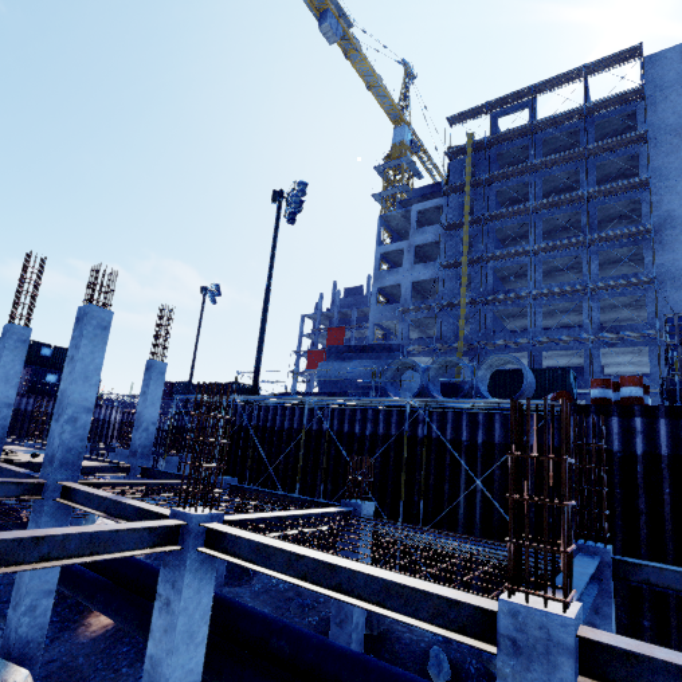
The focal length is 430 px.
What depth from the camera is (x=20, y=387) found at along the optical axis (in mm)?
35376

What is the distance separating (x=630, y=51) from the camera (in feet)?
124

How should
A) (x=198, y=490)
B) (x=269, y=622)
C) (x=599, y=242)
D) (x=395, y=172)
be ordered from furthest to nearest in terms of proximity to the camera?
(x=395, y=172) → (x=599, y=242) → (x=269, y=622) → (x=198, y=490)

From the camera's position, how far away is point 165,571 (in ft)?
20.7

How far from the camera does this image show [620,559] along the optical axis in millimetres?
7507

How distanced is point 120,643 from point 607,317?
4268 centimetres

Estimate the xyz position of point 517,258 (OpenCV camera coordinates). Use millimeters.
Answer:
(15364, -7089, 39000)

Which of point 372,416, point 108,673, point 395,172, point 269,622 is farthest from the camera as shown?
point 395,172

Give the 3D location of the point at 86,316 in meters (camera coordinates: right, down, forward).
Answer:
(-6.10, -0.56, 10.00)

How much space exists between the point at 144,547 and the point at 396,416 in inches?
416

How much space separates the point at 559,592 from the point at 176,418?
34423 millimetres

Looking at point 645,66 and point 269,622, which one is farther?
point 645,66

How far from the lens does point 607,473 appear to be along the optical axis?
1165 cm

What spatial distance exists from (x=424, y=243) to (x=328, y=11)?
97.0 feet

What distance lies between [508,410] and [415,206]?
122ft

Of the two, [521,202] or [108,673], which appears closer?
[108,673]

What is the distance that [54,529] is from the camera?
5016 mm

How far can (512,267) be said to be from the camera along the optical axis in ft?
134

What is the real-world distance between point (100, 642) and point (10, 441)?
58.7ft

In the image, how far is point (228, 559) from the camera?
5916 mm

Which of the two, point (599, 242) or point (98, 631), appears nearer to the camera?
point (98, 631)

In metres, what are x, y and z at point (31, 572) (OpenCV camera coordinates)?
(-6.58, 4.93, 8.55)

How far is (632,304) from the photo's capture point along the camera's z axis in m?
33.3
